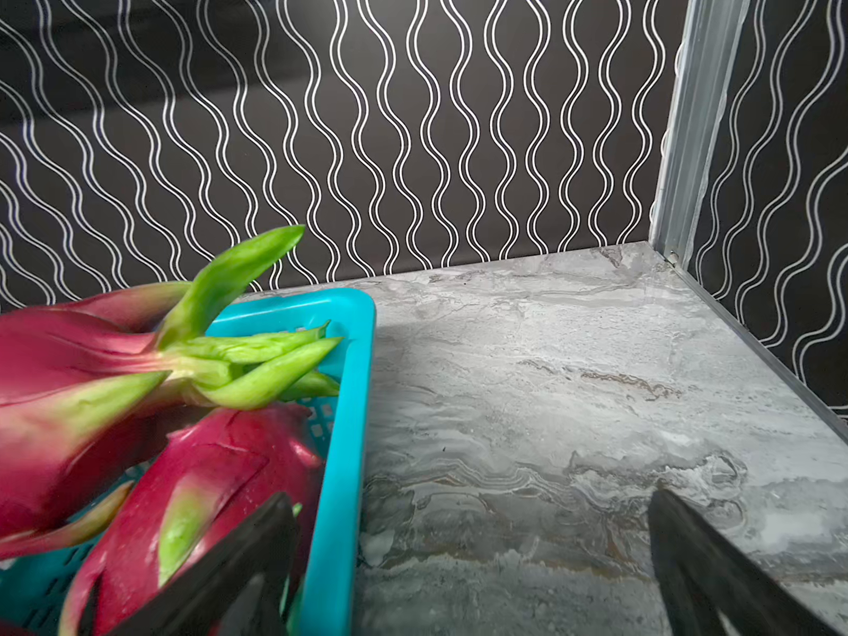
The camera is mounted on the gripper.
What side-to-side motion aligns the claw with the teal basket seen at <346, 306>? Tell me briefly. Close to 0.084 metres to the left.
Sideways adjustment for the dragon fruit seen at <240, 458>? Tell me briefly. 0.111 metres to the left, more or less.
Ignoring left-right and up-down, how far ahead of the fingers along the gripper's pointing direction is the dragon fruit seen at <240, 458>? Answer in a sentence. I'd say 0.058 metres.
How far off is the teal basket seen at <346, 306> from whoever took this picture? Tell me briefly. About 0.228 metres.
